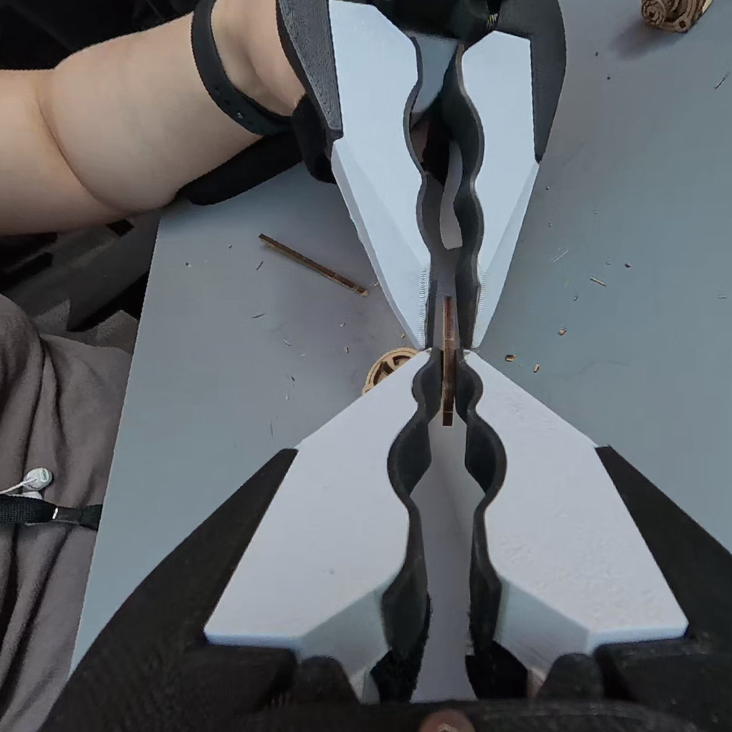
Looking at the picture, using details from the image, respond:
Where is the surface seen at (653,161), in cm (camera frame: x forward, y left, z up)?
(19.5, -12.2, 8.5)

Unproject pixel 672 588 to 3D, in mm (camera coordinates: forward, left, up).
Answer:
(61, -43, -31)

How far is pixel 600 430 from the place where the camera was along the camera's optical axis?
0.157 metres

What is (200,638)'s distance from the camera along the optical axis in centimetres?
6.7

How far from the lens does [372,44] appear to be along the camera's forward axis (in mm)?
155

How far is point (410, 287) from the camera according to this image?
153 mm

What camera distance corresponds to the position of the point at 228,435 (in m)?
0.257

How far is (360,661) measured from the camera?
0.070m

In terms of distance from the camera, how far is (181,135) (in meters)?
0.335

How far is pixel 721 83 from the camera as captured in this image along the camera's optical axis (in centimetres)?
19.4

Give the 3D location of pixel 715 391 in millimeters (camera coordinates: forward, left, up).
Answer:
(141, -113, -9)

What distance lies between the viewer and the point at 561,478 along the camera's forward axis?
0.082 meters
